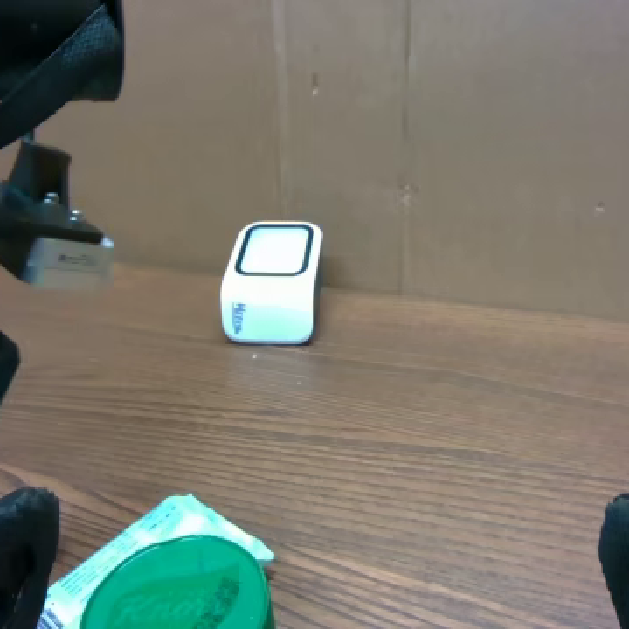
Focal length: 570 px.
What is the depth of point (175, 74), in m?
0.654
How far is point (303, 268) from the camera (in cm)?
54.9
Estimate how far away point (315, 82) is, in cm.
59.7
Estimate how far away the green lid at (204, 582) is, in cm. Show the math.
True size ≈ 6.2 cm
Endpoints: (102, 582), (266, 582)
Size in the image = 266 − 102 = 164 px
Distance from the camera = focal length × true size ÷ size in the image = 570 × 6.2 ÷ 164 = 21.5 cm
